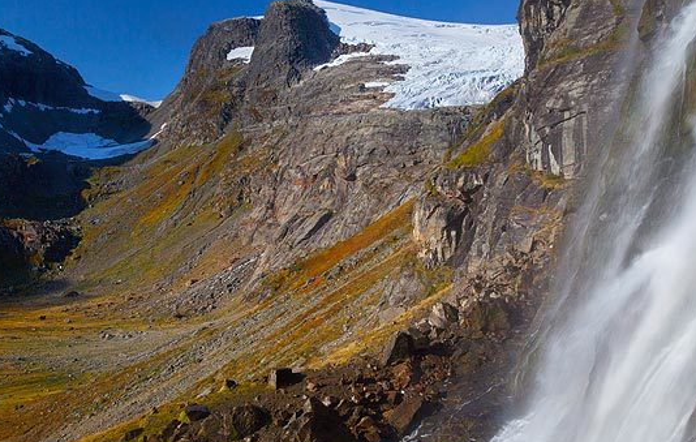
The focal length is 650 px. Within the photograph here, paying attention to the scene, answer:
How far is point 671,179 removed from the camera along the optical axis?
3575 cm

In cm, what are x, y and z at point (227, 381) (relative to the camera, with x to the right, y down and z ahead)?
(-1006, 1333, 5233)

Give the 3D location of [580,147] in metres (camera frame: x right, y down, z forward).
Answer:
(19.21, -5.88, 56.12)

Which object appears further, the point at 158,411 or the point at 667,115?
the point at 158,411

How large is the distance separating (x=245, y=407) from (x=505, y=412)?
1656 cm

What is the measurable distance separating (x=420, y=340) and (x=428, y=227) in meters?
26.3

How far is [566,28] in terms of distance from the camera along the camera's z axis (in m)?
67.5

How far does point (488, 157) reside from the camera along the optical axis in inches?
2858

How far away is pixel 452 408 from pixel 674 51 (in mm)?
26273

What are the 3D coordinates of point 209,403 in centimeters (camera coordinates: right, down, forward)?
(-1060, 1389, 4780)

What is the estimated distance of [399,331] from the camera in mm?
48023

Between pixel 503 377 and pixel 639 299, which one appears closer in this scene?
pixel 639 299

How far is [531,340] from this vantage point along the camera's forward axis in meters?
44.0

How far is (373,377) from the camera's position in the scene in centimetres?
4484

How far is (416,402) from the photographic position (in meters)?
41.3

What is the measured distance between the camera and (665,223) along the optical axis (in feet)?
114

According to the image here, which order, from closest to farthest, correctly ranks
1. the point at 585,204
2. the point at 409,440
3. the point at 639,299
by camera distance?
the point at 639,299 < the point at 409,440 < the point at 585,204

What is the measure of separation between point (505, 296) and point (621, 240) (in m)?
12.4

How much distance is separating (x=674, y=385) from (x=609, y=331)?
833cm

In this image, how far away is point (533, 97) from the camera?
65568 millimetres

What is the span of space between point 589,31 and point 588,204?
77.3ft

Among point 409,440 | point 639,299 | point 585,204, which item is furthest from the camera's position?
point 585,204

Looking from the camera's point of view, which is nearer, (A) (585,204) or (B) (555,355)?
(B) (555,355)
